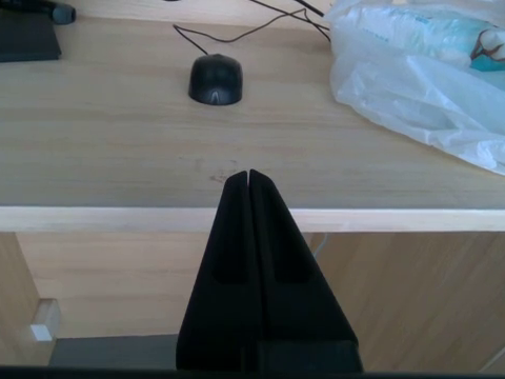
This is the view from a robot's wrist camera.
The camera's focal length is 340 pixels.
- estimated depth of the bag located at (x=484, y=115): 26.4 cm
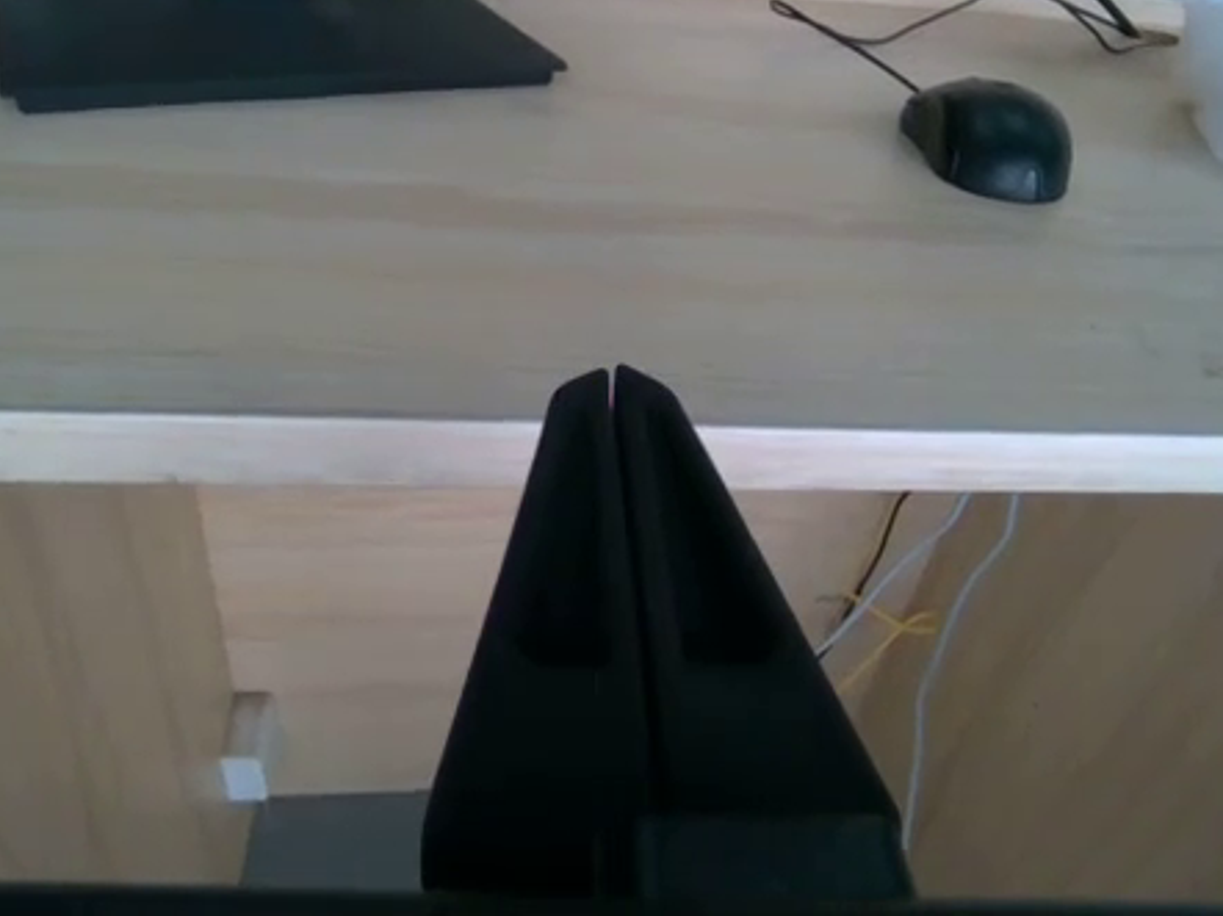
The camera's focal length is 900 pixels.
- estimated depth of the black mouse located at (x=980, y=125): 34.8 cm
